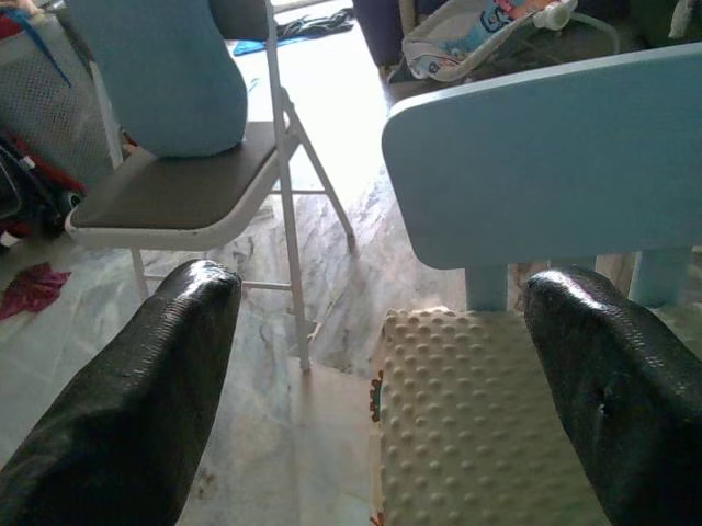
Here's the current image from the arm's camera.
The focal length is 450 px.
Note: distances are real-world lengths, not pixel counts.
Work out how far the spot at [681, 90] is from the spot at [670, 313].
229 millimetres
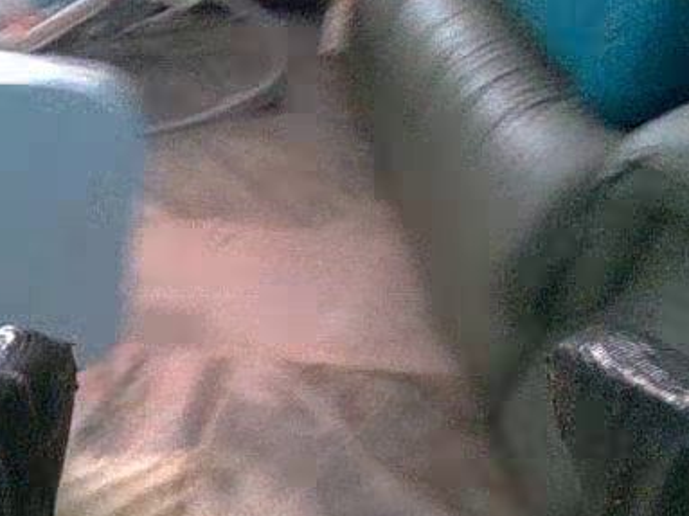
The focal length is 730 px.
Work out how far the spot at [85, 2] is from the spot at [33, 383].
1276 millimetres
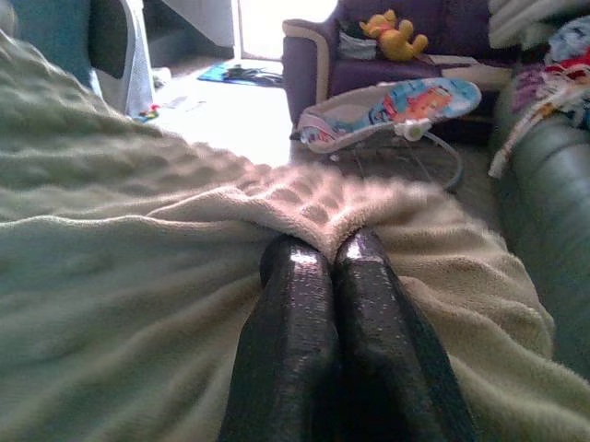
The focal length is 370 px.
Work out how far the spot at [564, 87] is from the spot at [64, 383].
1273 millimetres
